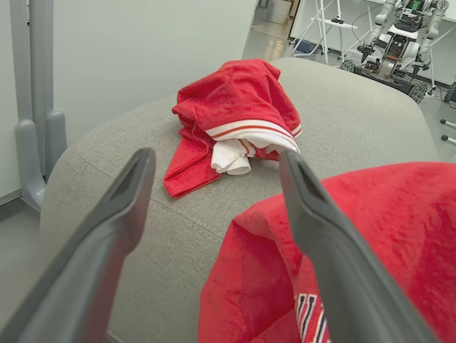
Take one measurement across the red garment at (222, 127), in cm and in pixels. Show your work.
Real span: about 13.3 cm
Edge pixels: (202, 78), (241, 174)
Span in the image = sqrt((241 - 202)^2 + (174 - 78)^2) = 104 px
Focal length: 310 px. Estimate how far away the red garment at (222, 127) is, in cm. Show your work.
Depth = focal length * real span / span in the image = 310 * 13.3 / 104 = 39.6 cm
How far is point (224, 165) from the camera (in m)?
0.346
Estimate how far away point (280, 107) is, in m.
0.407
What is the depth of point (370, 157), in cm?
47.9
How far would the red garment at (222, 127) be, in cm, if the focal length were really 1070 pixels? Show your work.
Depth = focal length * real span / span in the image = 1070 * 13.3 / 104 = 136.8 cm
